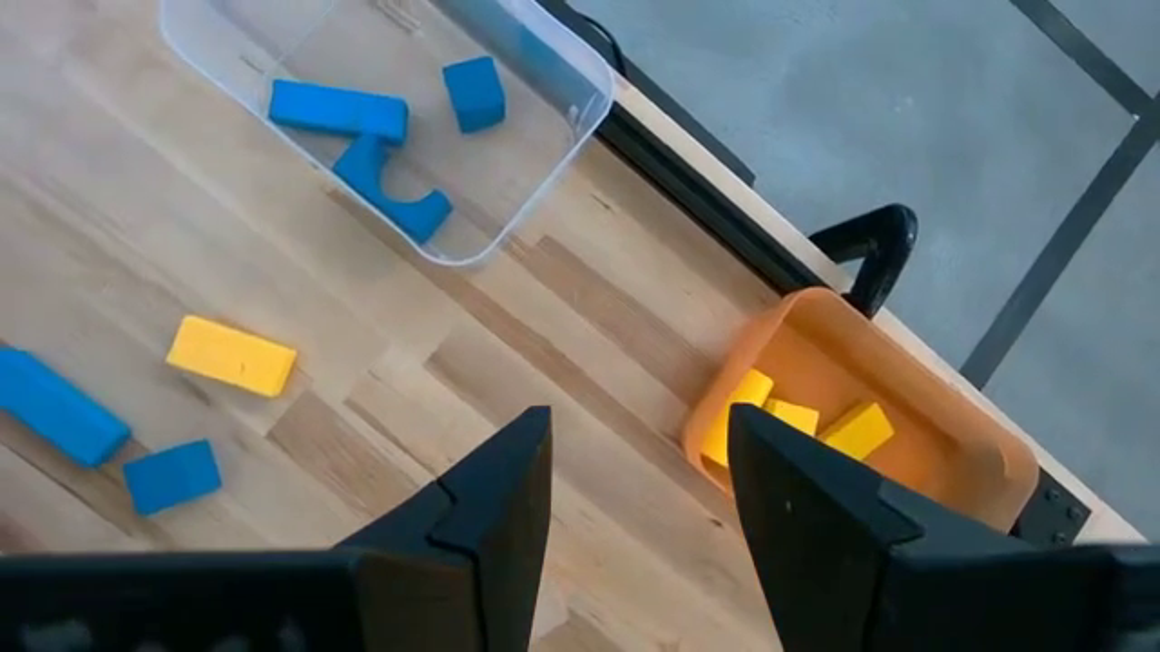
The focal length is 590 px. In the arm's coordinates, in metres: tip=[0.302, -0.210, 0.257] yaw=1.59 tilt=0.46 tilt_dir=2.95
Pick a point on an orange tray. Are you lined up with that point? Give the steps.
Orange tray: pixel (952, 455)
Spot straight below the gripper: (564, 396)
Offset right in the image ≈ 0.269 m
Offset up in the image ≈ -0.041 m
Image right, in the arm's axes = (cos(yaw), sin(yaw)) = (cos(1.59), sin(1.59)) = (-0.019, 1.000)
Image up, in the arm's axes = (-sin(yaw), cos(yaw)) = (-1.000, -0.019)
Move = offset right · image right + offset up · image up = 0.269 · (-0.019, 1.000) + (-0.041) · (-1.000, -0.019) = (0.036, 0.270) m
New position = tip + move = (0.302, -0.210) + (0.036, 0.270) = (0.338, 0.060) m
Distance to move = √(0.036² + 0.270²) = 0.272 m
Lined up (within 0.02 m)? 0.272 ≥ 0.02, so no
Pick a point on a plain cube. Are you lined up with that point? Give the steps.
Plain cube: pixel (468, 75)
Spot straight below the gripper: (564, 396)
Offset right in the image ≈ -0.059 m
Offset up in the image ≈ 0.188 m
Image right, in the arm's axes = (cos(yaw), sin(yaw)) = (cos(1.59), sin(1.59)) = (-0.019, 1.000)
Image up, in the arm's axes = (-sin(yaw), cos(yaw)) = (-1.000, -0.019)
Move = offset right · image right + offset up · image up = -0.059 · (-0.019, 1.000) + 0.188 · (-1.000, -0.019) = (-0.187, -0.063) m
New position = tip + move = (0.302, -0.210) + (-0.187, -0.063) = (0.115, -0.273) m
Distance to move = √((-0.187)² + (-0.063)²) = 0.197 m
Lined up (within 0.02 m)? 0.197 ≥ 0.02, so no
